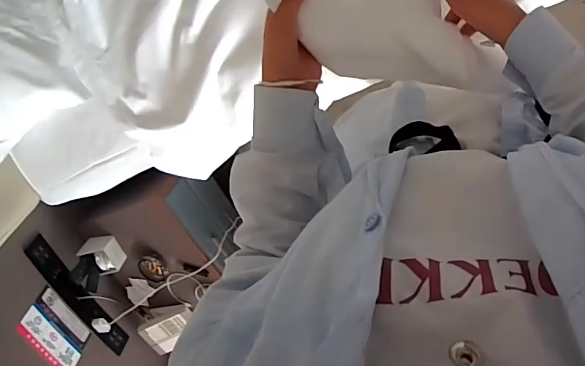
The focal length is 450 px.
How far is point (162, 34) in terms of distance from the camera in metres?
0.78

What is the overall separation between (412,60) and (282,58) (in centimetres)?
12.1

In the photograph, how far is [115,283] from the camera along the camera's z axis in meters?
1.29

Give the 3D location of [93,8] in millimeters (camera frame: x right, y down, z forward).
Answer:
(-417, -311, 783)

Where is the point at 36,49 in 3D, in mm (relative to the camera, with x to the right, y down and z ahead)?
(-533, -220, 762)

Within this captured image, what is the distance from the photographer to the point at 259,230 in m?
0.42

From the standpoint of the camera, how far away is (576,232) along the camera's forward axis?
197 millimetres

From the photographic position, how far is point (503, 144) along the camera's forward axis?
1.326 feet

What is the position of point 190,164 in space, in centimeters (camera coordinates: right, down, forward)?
(-21.4, -3.1, 91.5)

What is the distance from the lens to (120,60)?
0.83 meters

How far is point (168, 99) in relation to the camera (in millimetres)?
840

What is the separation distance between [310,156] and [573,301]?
10.87 inches

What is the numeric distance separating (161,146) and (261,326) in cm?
72.1

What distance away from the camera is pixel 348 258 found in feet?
0.85

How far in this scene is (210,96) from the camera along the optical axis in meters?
0.81
